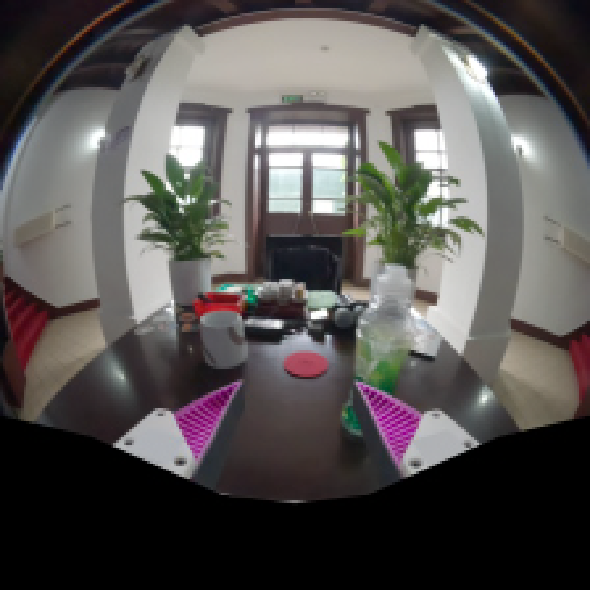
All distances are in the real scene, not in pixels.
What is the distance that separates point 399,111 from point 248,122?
2318 mm

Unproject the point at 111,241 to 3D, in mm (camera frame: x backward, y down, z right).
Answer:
(-1028, -322, -1126)

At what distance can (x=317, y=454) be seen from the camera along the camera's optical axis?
0.874 feet

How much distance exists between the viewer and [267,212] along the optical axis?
3484mm

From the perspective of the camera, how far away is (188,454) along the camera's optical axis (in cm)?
6.2

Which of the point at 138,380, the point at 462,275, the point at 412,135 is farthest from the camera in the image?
the point at 412,135

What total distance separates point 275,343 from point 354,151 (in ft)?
11.433

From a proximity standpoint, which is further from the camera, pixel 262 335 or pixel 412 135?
pixel 412 135

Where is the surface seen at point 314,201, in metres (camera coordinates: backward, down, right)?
(-3.399, -1.443, 0.286)

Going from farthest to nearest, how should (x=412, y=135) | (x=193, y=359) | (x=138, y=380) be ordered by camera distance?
(x=412, y=135), (x=193, y=359), (x=138, y=380)

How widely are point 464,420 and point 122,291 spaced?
1653mm

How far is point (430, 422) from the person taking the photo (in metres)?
0.080

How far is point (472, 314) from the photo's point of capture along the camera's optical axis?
3.205 feet

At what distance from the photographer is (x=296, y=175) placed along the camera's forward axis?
327.3 centimetres

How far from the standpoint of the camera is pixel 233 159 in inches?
116.35

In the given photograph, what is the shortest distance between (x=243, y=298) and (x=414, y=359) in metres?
0.518

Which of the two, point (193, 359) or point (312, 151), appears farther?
point (312, 151)

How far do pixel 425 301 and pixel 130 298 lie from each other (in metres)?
3.430

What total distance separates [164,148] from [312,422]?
1.765 m

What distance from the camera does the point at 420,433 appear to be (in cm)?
7.4

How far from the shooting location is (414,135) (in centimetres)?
254.5

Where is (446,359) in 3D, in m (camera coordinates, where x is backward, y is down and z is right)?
(-0.468, 0.165, 0.375)
